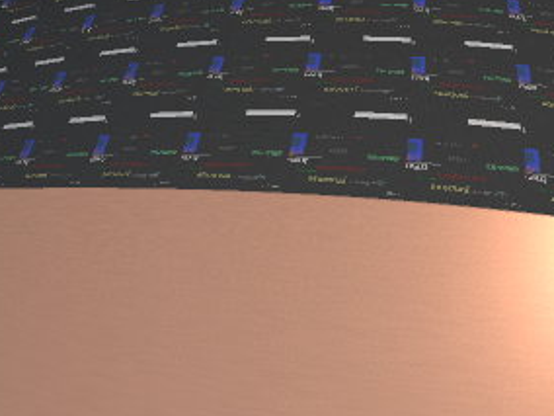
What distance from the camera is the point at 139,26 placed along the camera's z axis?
70.01 inches

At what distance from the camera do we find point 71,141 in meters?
1.566

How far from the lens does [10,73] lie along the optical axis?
184.5 centimetres

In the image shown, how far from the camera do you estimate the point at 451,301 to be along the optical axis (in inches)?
9.81

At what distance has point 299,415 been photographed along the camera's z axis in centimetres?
23.7

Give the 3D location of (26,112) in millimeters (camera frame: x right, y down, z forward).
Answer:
(-844, -351, 1698)

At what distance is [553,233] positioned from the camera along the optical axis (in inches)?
10.06

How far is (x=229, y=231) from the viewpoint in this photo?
294 millimetres

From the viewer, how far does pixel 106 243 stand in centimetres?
30.8

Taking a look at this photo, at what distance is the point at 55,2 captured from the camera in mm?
2019
